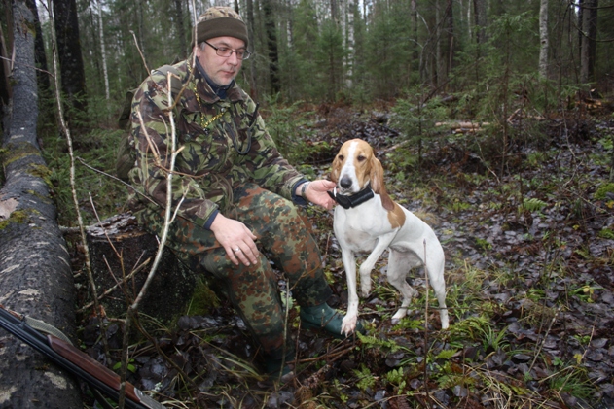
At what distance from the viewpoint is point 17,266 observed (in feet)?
8.05

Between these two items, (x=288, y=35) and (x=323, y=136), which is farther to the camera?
(x=288, y=35)

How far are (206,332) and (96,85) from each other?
19.8 metres

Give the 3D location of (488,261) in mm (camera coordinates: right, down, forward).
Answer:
(1968, 621, 4441)

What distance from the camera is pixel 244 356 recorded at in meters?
3.14

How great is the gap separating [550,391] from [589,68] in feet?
40.8

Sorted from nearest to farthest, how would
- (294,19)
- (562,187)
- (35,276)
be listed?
(35,276) → (562,187) → (294,19)

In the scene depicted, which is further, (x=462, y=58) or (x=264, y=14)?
(x=264, y=14)

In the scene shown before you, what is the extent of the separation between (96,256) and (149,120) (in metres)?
1.14

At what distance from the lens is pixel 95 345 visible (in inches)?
116

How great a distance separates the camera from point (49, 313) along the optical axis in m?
2.19

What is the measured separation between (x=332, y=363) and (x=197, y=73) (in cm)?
234

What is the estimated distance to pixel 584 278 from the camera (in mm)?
3844

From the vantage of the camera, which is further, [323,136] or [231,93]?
[323,136]

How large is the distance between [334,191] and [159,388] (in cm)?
177

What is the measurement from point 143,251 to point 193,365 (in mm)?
931

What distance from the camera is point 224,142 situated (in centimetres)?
312

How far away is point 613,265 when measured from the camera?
3.95 meters

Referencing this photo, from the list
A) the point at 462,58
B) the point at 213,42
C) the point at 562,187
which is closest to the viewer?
the point at 213,42

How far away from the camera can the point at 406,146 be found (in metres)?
7.67

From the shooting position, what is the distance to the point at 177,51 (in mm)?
19375

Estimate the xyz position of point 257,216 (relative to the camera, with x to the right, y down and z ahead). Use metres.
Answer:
(-0.38, 0.09, 3.12)

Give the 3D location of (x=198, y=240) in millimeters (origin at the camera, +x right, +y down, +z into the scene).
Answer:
(-731, 242, 2756)
